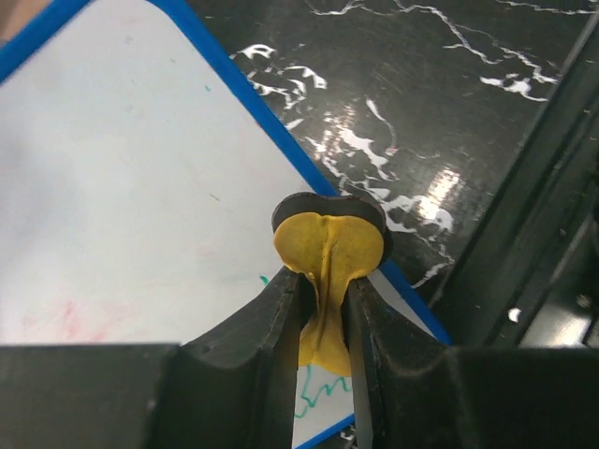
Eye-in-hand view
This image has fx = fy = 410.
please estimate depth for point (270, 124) 5.4 inches.
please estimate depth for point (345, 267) 4.9 inches.
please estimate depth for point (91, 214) 5.7 inches.
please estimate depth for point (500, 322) 8.1 inches.
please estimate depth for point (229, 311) 6.5 inches.
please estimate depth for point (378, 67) 10.1 inches.
